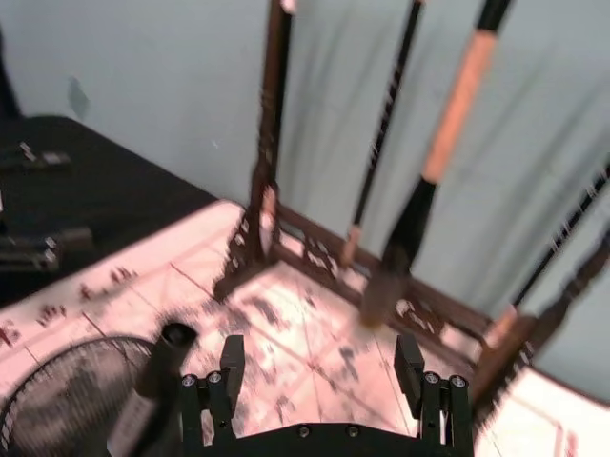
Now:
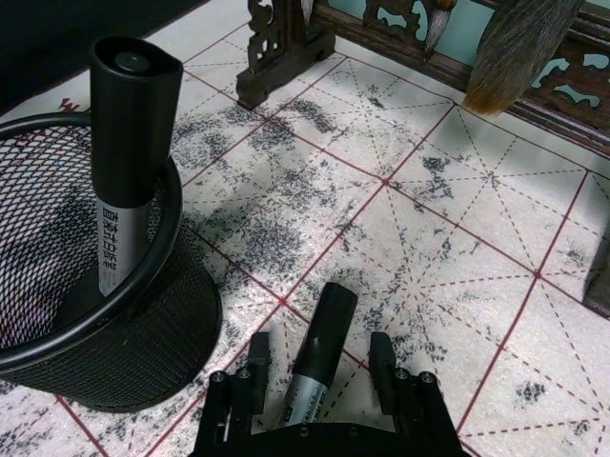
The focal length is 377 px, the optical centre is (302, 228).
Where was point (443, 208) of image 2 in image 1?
[351, 389]
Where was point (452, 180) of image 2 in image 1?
[359, 367]
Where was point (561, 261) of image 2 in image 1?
hidden
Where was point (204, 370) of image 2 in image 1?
out of view
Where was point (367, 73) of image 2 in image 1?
[305, 281]
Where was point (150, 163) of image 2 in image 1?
[171, 376]
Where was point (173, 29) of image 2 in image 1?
[170, 234]
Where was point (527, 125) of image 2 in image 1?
hidden
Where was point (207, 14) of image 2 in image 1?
[196, 224]
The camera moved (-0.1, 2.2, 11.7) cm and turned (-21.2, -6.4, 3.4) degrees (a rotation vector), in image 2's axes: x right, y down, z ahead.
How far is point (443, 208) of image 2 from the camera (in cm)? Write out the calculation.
In image 1: (351, 389)
Lens distortion: small
Without the rotation = (351, 389) rotated by (21.2, 6.4, -3.4) degrees = (394, 238)
Disparity in x = 394 - 443 = -49 px
Pixels from centre = 394 - 302 = 92 px
Depth = (focal length * move right - pixels from centre * move ahead) / disparity = (377 * (-0.1) - 92 * 11.7) / (-49) = (-37.7 - 1076.4) / (-49) = -1114.1 / (-49) = 22.7 cm
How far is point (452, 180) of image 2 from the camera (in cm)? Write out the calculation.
In image 1: (359, 367)
Lens distortion: small
Without the rotation = (359, 367) rotated by (21.2, 6.4, -3.4) degrees = (402, 218)
Disparity in x = 402 - 452 = -50 px
Pixels from centre = 402 - 302 = 100 px
Depth = (focal length * move right - pixels from centre * move ahead) / disparity = (377 * (-0.1) - 100 * 11.7) / (-50) = (-37.7 - 1170) / (-50) = -1207.7 / (-50) = 24.2 cm
